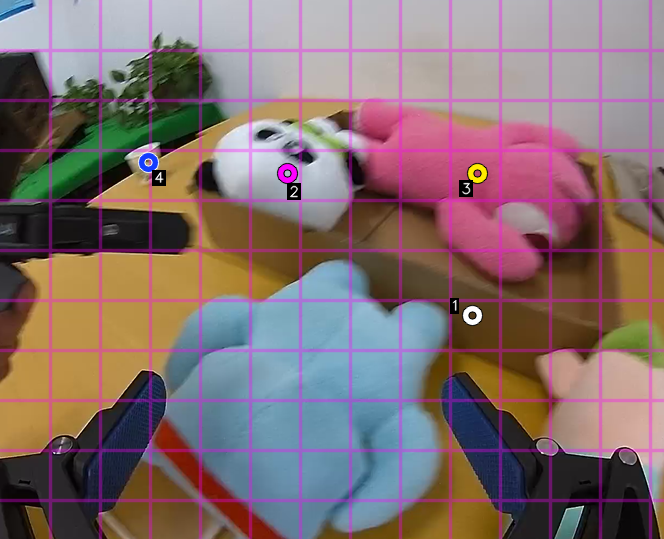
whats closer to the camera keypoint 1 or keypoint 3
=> Keypoint 1.
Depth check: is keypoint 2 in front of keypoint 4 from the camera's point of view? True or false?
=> True.
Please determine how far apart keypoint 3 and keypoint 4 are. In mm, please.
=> Around 575 mm.
